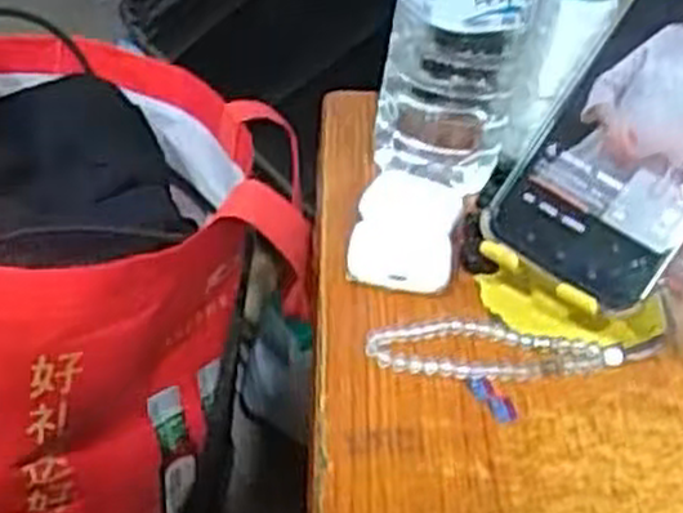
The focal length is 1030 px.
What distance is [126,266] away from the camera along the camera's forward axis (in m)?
0.52

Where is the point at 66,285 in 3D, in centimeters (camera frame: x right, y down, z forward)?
(-13.8, 1.5, 50.8)

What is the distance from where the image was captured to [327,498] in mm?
391

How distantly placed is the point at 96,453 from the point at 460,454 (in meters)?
0.27

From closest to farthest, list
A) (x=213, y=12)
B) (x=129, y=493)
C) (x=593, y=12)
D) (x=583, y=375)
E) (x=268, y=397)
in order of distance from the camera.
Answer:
1. (x=583, y=375)
2. (x=593, y=12)
3. (x=129, y=493)
4. (x=213, y=12)
5. (x=268, y=397)

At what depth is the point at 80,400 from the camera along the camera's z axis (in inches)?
22.21

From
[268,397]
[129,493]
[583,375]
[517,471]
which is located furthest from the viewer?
[268,397]

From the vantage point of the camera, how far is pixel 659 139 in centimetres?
46.2

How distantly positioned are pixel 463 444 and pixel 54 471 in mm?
268

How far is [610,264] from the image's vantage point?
0.46 meters

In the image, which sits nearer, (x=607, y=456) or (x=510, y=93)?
(x=607, y=456)

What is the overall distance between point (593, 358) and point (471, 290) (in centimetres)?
6.8

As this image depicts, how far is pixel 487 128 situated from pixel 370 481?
0.777 ft

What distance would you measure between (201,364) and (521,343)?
25.6cm

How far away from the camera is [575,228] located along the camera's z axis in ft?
1.53

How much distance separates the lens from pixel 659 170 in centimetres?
46.0

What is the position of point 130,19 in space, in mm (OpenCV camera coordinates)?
(-202, -226, 973)

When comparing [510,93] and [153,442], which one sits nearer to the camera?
[510,93]

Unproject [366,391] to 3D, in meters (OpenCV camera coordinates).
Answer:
(0.011, 0.057, 0.440)

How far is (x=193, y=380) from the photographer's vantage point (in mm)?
660

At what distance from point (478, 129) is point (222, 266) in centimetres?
18.2

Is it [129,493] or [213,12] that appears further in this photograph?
[213,12]

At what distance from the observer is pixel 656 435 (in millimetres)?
443
